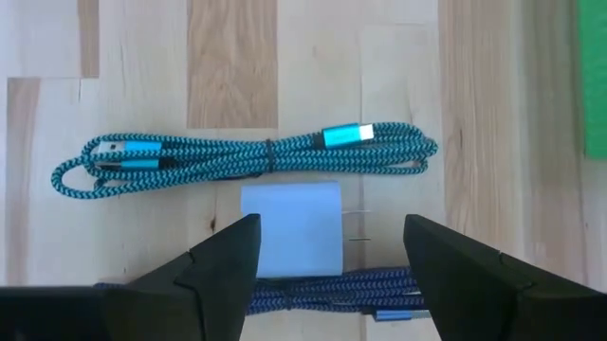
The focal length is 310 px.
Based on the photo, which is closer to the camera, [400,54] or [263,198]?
[263,198]

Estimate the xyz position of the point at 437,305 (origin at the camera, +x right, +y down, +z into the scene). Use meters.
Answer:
(0.037, 0.037, 0.085)

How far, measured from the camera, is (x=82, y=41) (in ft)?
0.505

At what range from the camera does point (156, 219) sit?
15.3cm

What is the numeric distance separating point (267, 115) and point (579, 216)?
0.178 metres

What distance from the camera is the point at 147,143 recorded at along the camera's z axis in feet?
0.484

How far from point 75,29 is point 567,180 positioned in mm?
272

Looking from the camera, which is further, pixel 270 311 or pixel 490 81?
pixel 490 81

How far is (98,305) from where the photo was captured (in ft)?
0.113

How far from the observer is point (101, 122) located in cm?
15.3

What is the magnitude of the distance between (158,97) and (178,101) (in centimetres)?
1.0

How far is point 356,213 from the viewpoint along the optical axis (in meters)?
0.159

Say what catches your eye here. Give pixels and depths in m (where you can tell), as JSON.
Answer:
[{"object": "dark blue braided cable", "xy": [331, 290]}, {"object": "bench", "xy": [228, 77], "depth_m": 0.158}, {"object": "white charger block", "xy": [288, 227], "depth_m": 0.131}, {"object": "teal braided cable", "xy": [237, 155]}]

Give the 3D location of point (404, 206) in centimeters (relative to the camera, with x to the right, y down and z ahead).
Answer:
(5.3, 1.8, 16.1)

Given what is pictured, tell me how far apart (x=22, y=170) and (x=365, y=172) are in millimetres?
171

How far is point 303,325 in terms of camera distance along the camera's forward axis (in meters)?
0.156

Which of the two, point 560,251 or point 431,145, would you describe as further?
point 560,251

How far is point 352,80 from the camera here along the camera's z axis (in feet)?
0.530
